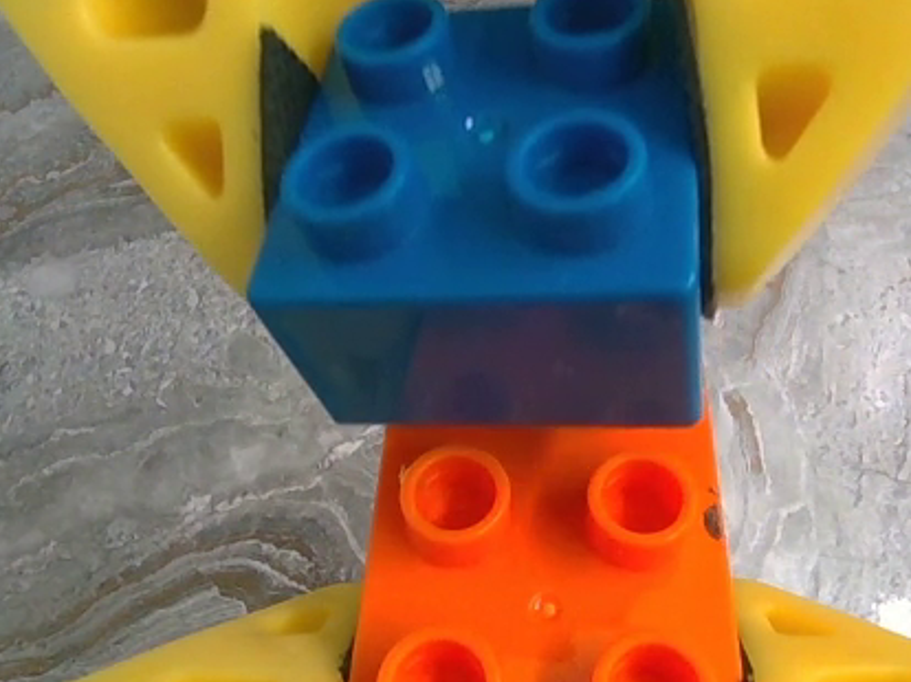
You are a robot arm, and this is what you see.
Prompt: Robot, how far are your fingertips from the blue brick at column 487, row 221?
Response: 5.3 cm.

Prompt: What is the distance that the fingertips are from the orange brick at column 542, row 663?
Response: 2.6 cm.

